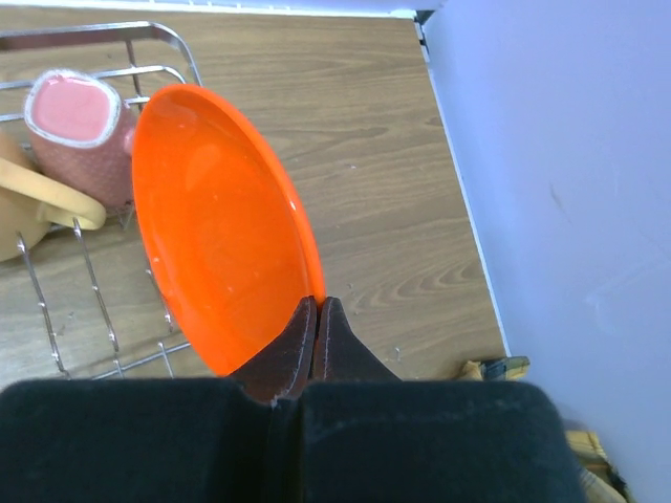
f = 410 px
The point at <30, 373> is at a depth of 28.3 centimetres.
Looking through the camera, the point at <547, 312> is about 41.9 centimetres away.
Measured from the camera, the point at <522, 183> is 41.8 centimetres away.
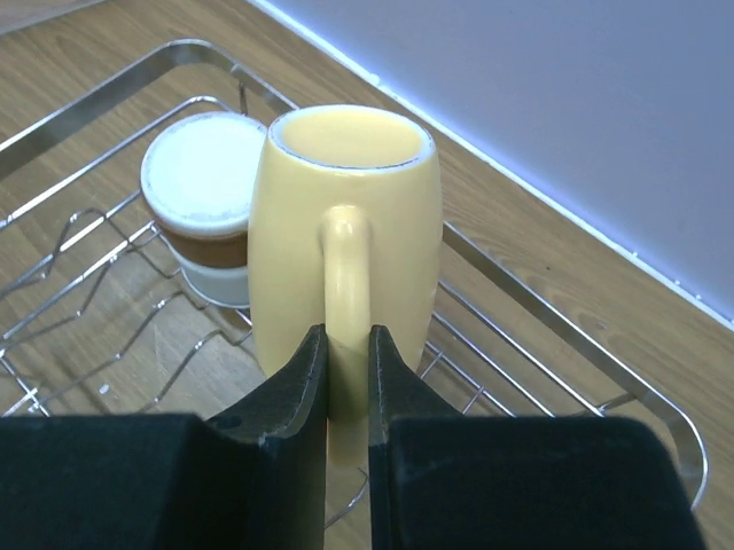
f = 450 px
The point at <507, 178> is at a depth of 34.4 centimetres.
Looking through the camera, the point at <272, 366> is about 17.6 centimetres away.
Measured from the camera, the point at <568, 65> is 26.7 centimetres away.
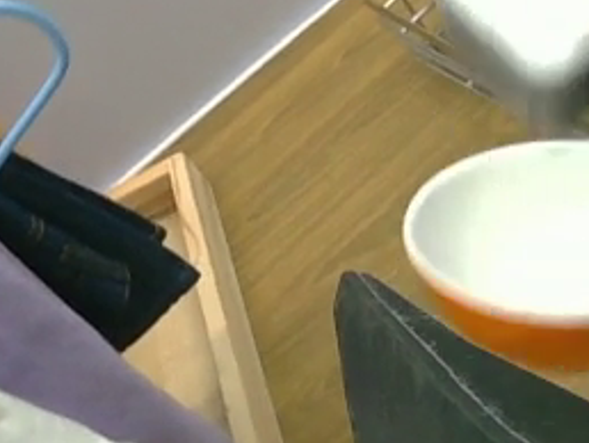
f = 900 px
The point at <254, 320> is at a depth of 70.4 centimetres.
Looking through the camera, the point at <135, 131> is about 83.8 centimetres away.
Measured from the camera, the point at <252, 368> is 65.4 centimetres away.
